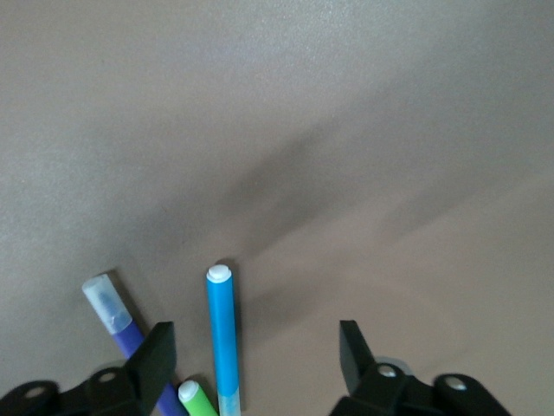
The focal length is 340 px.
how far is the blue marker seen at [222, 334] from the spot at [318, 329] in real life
69 millimetres
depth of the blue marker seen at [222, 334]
215 millimetres
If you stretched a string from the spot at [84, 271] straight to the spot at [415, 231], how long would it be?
214 millimetres
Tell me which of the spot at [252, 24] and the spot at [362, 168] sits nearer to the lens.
the spot at [252, 24]
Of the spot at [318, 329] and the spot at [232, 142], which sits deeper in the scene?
the spot at [318, 329]
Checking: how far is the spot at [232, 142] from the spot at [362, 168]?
78 millimetres
